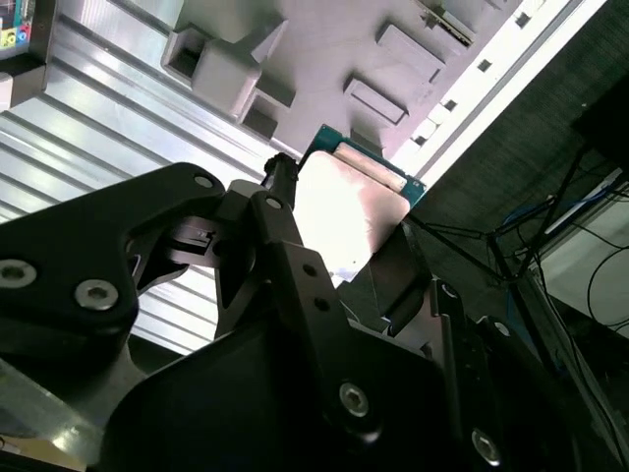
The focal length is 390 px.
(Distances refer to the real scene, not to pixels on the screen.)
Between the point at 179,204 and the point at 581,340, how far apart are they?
1.961 meters

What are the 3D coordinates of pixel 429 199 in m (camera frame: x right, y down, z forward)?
(0.403, -0.116, 1.343)

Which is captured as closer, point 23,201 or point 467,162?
point 23,201

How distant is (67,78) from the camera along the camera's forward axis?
35.2 centimetres

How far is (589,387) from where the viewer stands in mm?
975

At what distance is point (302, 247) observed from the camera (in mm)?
95

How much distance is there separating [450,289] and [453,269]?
4.885 feet

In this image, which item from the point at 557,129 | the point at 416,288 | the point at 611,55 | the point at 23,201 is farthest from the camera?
the point at 557,129

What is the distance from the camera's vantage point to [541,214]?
126.5 centimetres

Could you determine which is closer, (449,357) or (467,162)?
(449,357)

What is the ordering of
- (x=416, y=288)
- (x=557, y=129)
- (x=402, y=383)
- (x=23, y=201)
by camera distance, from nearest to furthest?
(x=402, y=383) < (x=416, y=288) < (x=23, y=201) < (x=557, y=129)

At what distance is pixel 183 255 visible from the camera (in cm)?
10.6

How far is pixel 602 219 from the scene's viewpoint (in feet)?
3.900

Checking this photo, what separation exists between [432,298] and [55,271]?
3.69 inches

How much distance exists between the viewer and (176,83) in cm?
34.8

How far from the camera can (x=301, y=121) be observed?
1.159 ft

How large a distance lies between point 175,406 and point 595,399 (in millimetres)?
1213

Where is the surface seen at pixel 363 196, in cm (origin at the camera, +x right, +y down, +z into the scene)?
(1.8, -1.3, 14.4)

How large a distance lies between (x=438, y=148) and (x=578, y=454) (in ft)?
1.036

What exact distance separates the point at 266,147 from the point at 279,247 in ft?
0.995

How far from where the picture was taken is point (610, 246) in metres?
1.243

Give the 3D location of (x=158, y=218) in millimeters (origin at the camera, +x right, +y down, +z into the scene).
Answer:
(-35, -3, 88)

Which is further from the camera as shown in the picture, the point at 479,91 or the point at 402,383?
the point at 479,91
